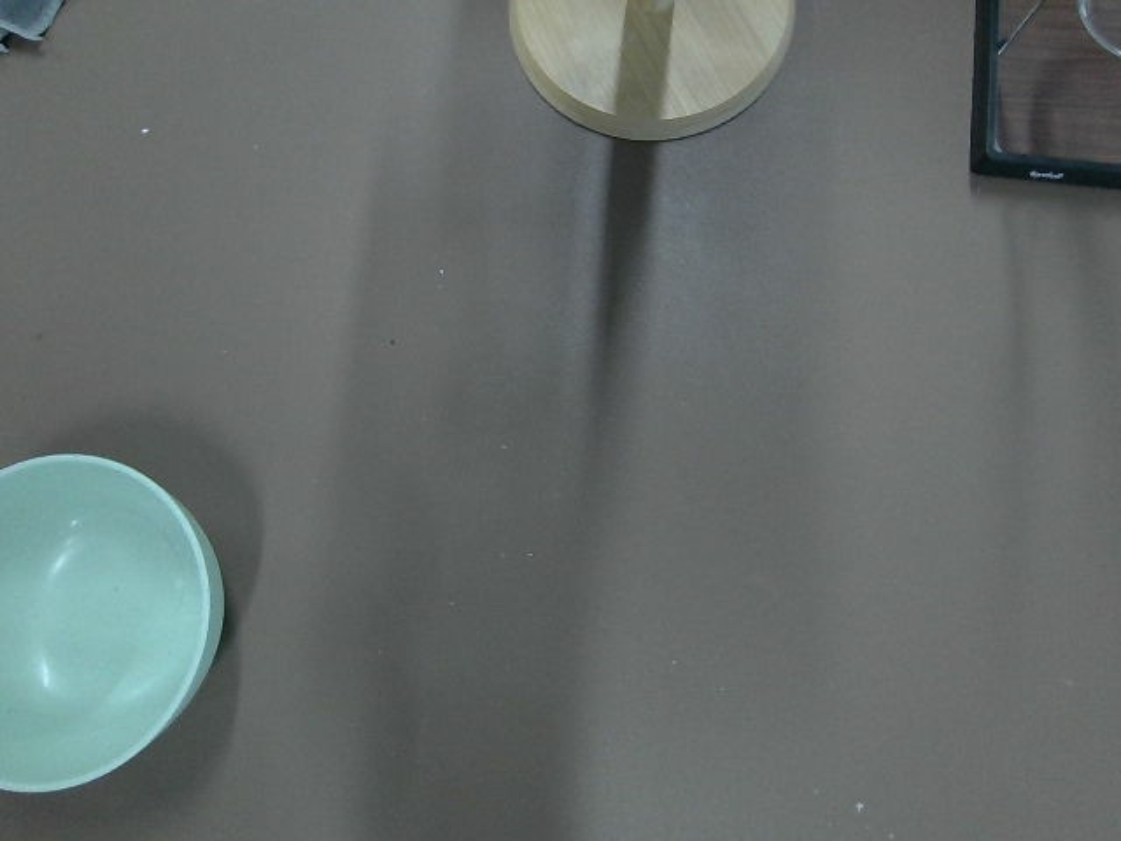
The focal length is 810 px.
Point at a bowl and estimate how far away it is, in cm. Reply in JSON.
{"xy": [111, 579], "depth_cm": 38.4}
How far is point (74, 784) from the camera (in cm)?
31.6
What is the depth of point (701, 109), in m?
0.411
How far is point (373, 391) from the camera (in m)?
0.402
